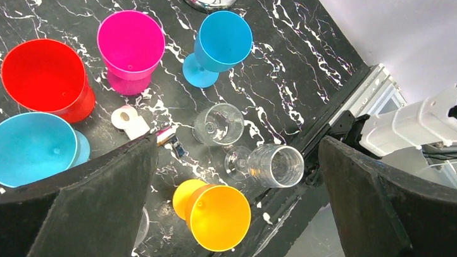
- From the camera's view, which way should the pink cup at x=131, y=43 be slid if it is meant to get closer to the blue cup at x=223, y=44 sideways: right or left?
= right
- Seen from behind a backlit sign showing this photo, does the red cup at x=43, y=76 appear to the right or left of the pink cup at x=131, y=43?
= right
